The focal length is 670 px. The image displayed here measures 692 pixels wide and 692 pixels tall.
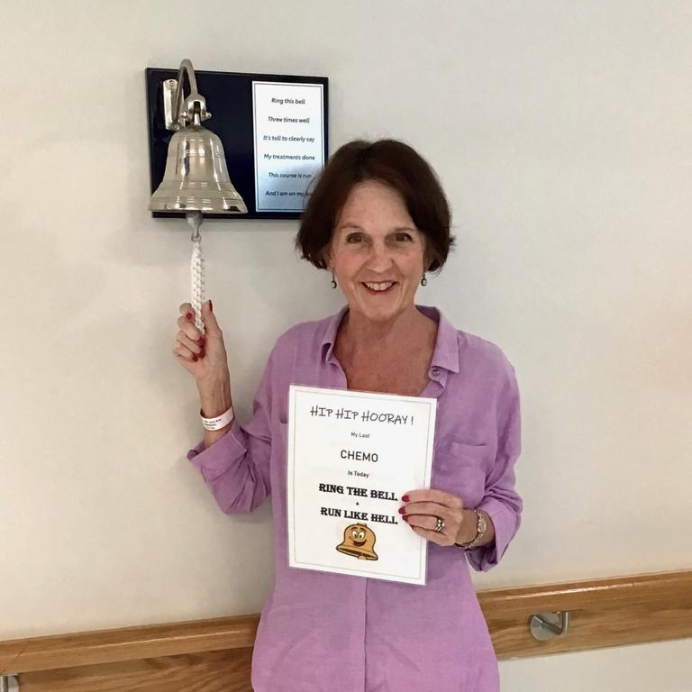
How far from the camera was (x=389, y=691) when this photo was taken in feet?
3.52

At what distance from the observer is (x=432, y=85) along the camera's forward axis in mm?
1260

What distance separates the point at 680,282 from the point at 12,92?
52.2 inches

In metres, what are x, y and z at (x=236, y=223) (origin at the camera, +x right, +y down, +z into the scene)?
(-0.20, -0.22, 1.23)

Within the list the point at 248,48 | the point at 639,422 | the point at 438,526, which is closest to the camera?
the point at 438,526

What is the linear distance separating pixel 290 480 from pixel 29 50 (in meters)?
0.82

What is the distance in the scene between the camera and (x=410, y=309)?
3.75ft

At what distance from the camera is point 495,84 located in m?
1.29

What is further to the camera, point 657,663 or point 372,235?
point 657,663

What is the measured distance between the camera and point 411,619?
1.08 metres

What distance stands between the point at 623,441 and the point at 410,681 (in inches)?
27.6

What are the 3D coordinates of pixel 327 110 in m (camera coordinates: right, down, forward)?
(-0.03, -0.42, 1.21)

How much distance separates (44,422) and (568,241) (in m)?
1.05

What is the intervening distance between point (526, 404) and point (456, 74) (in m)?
0.66

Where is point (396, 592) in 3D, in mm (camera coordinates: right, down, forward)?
(82, 397, 1086)

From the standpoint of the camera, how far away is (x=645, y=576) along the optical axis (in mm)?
1489

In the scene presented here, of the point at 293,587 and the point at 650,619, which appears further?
the point at 650,619

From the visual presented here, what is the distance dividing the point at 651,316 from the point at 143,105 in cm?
109

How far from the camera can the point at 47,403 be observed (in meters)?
1.19

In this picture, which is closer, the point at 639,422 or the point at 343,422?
the point at 343,422

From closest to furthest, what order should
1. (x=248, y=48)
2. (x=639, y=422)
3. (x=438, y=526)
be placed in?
(x=438, y=526) → (x=248, y=48) → (x=639, y=422)

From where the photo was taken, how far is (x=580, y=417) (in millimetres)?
1418

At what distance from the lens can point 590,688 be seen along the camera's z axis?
1521 mm
